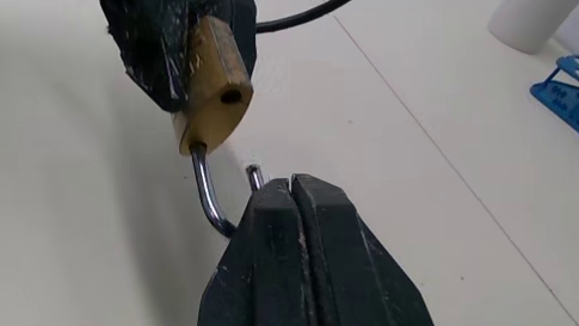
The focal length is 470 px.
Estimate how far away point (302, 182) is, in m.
0.084
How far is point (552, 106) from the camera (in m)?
0.501
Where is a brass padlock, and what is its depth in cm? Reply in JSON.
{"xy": [219, 78], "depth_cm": 10.2}
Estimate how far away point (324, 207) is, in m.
0.075
